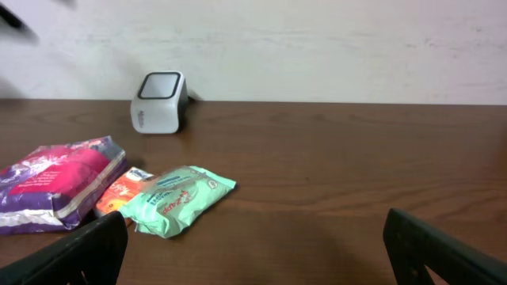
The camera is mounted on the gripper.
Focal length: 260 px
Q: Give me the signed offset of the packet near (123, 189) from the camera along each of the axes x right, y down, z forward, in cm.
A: (-15.8, 6.0, 31.7)
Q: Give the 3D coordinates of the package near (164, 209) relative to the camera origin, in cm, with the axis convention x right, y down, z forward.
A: (-9.5, 7.4, 28.1)
